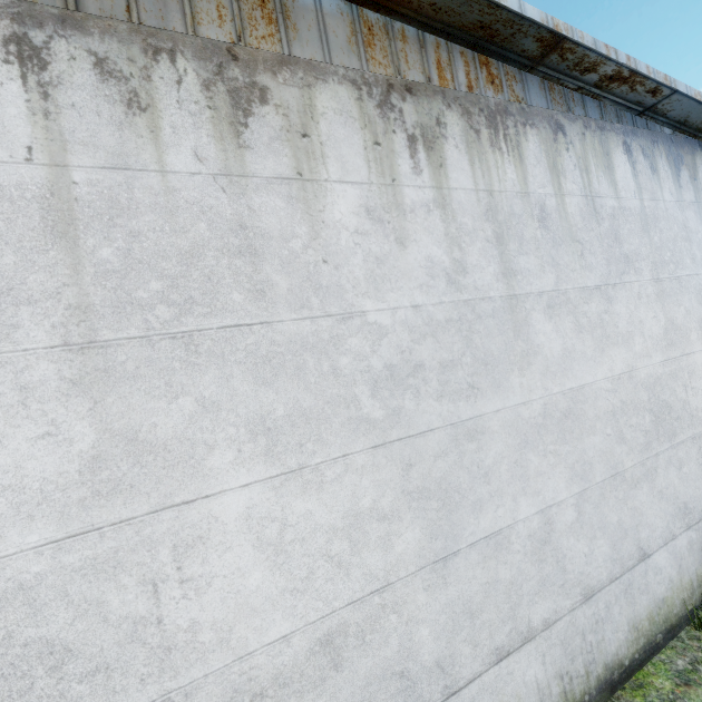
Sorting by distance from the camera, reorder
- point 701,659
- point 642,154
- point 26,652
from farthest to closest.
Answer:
point 642,154 > point 701,659 > point 26,652

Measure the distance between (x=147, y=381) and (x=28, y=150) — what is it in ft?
6.30

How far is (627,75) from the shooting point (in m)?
5.35

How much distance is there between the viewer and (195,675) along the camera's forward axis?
9.10 feet

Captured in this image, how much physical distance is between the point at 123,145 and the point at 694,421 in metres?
8.82

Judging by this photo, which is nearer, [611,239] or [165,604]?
[165,604]

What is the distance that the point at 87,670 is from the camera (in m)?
2.51

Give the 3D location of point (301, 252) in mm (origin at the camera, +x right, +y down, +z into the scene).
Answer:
(-483, -959, 3468)

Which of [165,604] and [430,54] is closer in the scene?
[165,604]

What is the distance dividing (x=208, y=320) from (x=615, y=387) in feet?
18.5

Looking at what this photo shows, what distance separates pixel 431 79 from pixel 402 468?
4.63 m

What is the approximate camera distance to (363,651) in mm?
3337

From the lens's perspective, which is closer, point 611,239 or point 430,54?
point 430,54

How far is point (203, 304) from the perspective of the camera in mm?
3057

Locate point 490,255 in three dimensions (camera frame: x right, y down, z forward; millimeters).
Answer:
(1766, -1203, 4500)

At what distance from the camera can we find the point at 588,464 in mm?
4868

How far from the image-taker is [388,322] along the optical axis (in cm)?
379

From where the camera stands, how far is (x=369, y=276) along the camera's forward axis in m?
3.75

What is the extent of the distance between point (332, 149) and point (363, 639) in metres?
4.82

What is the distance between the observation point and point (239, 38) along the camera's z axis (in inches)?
135

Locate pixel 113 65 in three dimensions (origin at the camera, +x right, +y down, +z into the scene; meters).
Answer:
(-1.97, -2.37, 2.95)

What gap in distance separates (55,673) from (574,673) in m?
5.43

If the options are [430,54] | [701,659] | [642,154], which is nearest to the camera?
[430,54]
